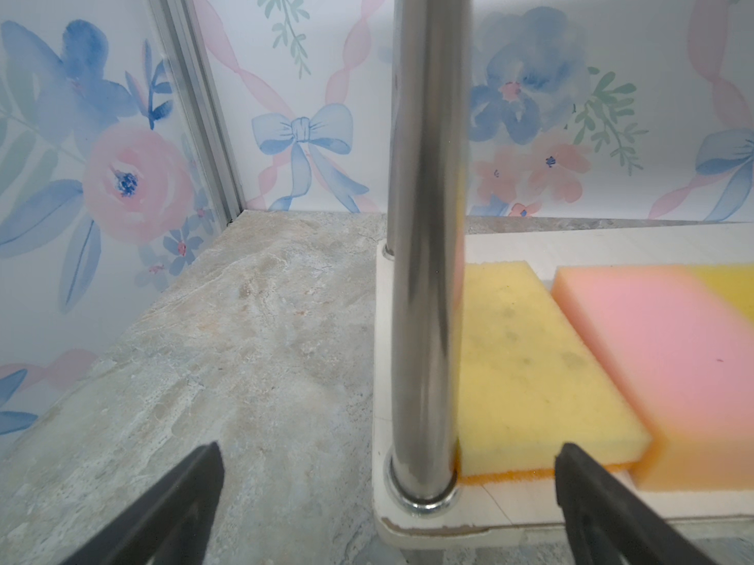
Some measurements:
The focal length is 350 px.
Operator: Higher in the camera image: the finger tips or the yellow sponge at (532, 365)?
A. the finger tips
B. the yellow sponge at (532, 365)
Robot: B. the yellow sponge at (532, 365)
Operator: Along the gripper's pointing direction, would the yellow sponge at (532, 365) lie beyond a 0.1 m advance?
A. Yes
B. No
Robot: B. No
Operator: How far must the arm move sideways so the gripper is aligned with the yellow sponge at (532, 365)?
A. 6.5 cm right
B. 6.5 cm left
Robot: A. 6.5 cm right
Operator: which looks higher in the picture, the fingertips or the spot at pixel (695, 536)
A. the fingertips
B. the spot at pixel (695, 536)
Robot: A. the fingertips
